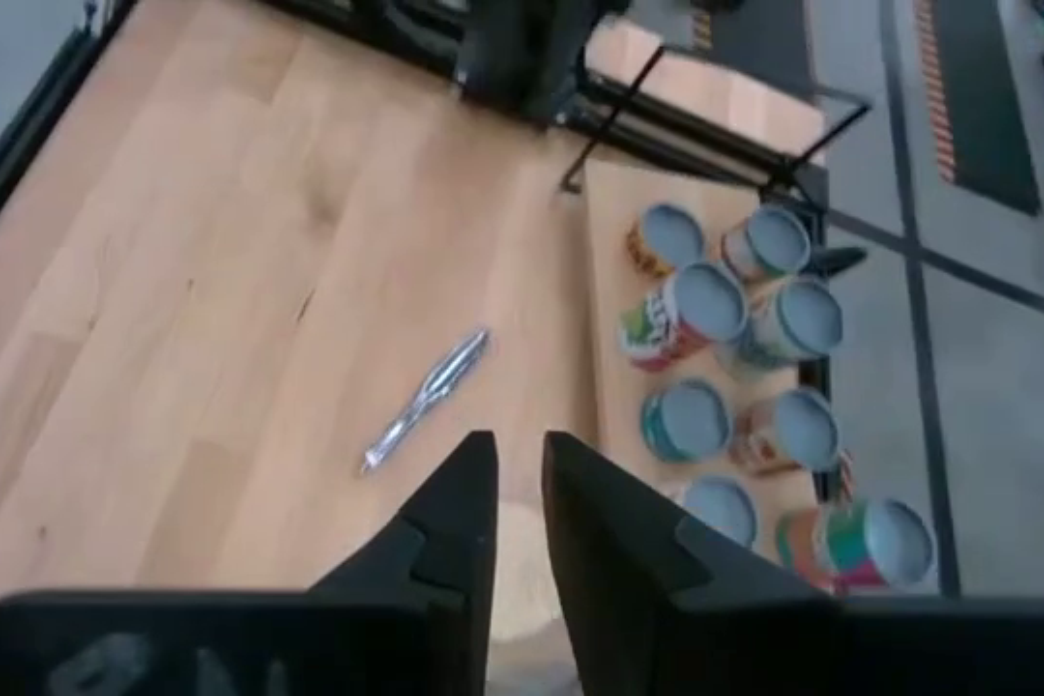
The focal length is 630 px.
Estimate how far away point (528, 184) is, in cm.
61.0
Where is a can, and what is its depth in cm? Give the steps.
Location: (687, 316)
Edges: (621, 341), (741, 288)
Size in pixels = √((741 - 621)² + (341 - 288)²) = 131 px
Physical size ≈ 9.9 cm
Depth = focal length × physical size / size in pixels = 630 × 9.9 / 131 = 47.6 cm
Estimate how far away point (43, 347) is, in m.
0.440
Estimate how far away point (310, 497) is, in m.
0.458
